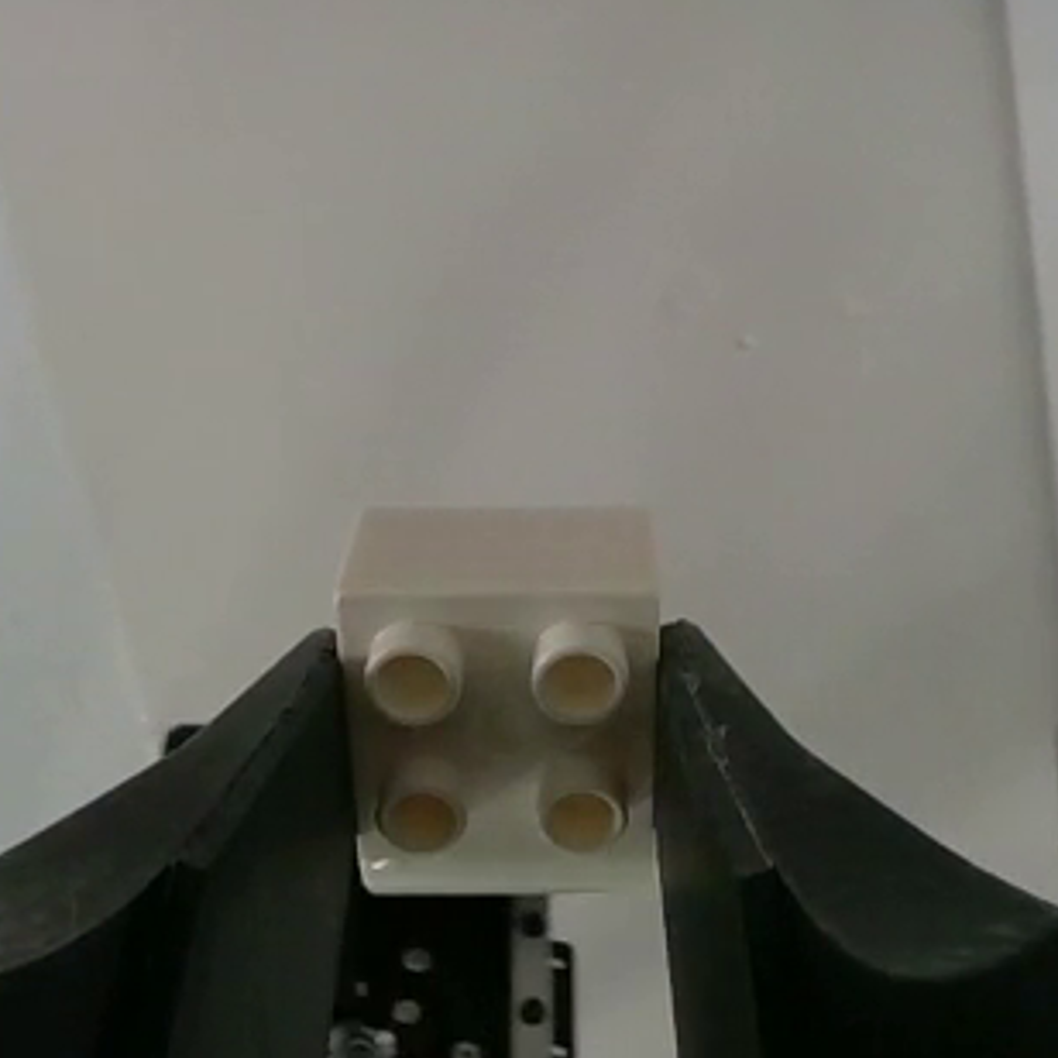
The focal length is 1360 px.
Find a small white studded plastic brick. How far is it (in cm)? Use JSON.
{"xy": [496, 630], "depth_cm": 12.9}
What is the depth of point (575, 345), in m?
0.765
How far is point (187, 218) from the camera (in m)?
0.735
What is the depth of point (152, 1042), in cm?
6.9
